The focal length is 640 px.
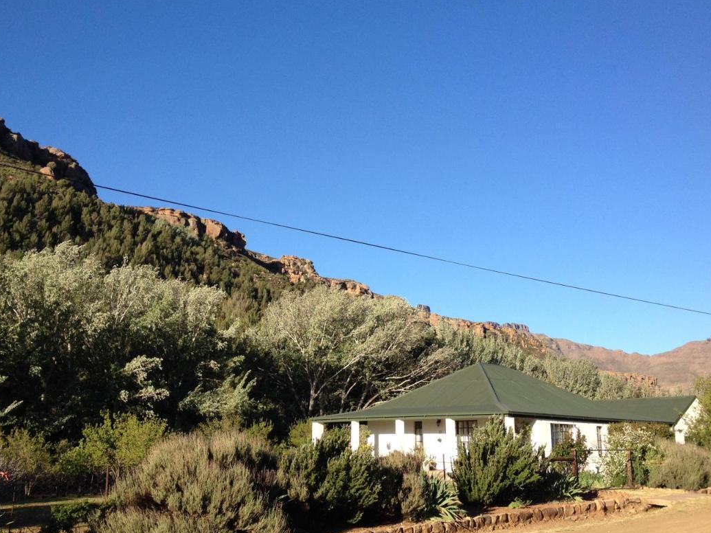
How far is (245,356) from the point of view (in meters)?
31.8

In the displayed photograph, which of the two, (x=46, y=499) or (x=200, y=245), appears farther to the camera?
(x=200, y=245)

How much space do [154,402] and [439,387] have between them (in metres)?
12.2

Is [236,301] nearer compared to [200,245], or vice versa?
[236,301]

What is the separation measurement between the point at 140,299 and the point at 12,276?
5012 millimetres

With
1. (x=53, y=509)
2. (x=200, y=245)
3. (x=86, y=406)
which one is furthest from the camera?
(x=200, y=245)

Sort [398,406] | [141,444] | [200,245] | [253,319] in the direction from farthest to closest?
[200,245], [253,319], [398,406], [141,444]

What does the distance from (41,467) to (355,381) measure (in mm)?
21646

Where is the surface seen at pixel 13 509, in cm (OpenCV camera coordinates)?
(-653, 465, 1200)

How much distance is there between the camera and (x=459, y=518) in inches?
454

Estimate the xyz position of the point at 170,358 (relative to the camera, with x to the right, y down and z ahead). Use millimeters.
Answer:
(-8007, 4010, 27486)

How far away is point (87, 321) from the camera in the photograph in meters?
24.1

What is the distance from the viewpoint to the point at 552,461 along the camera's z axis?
17.0m

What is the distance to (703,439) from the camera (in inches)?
1119

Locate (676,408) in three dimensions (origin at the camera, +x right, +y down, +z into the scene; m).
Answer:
(18.72, 8.28, 37.84)

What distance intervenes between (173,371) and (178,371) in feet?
0.78

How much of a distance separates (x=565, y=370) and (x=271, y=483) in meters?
45.7

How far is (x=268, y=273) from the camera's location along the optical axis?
249ft

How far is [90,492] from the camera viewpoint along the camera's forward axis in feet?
57.9

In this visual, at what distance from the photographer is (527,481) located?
13663 mm

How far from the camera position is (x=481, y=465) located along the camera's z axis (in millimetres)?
13700

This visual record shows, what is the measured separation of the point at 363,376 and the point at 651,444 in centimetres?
1725

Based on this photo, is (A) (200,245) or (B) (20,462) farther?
(A) (200,245)
